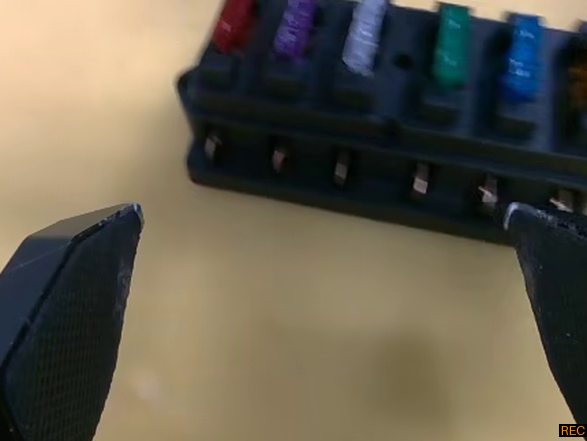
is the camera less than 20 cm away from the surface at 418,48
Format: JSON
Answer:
{"result": true}
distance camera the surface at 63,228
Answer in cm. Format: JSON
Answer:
{"result_cm": 8.0}
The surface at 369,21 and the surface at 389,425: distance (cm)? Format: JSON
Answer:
{"result_cm": 8.4}
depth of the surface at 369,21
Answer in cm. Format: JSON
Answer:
{"result_cm": 11.4}
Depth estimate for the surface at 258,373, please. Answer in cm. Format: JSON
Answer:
{"result_cm": 11.8}
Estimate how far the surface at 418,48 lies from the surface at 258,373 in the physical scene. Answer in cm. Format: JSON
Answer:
{"result_cm": 8.0}
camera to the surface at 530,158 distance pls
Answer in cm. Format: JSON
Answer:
{"result_cm": 11.0}
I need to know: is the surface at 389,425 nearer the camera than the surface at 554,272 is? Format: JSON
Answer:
{"result": false}
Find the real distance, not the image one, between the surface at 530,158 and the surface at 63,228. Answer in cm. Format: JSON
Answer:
{"result_cm": 9.0}
